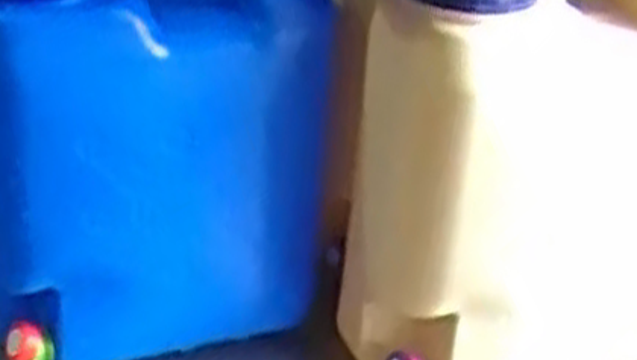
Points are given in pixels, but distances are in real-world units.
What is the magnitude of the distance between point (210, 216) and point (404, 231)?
182 mm

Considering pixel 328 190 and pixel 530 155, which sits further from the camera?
pixel 328 190

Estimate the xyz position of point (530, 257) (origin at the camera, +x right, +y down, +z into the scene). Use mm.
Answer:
(186, 68, 1063)

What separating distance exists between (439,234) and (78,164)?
0.316 meters

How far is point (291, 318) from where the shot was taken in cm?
121.0

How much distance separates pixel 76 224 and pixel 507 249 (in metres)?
0.380

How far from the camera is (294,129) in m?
1.107

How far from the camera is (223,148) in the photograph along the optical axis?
1070 millimetres

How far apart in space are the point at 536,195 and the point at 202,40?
1.038 ft

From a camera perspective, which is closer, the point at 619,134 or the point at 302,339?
the point at 619,134

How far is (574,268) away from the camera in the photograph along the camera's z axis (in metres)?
1.089

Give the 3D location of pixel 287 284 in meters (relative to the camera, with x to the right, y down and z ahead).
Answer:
(-0.031, 0.104, 1.187)

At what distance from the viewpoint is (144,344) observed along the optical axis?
3.763 feet

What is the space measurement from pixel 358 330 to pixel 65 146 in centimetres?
33.5

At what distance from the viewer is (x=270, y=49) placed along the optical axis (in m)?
1.048

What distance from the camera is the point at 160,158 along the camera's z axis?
3.430 feet

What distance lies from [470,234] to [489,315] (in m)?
0.082

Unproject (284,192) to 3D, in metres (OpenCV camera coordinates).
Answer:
(-0.033, 0.012, 1.132)

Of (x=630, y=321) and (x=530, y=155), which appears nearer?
(x=530, y=155)

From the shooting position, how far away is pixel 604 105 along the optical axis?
1.035m

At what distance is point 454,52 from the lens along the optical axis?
37.78 inches
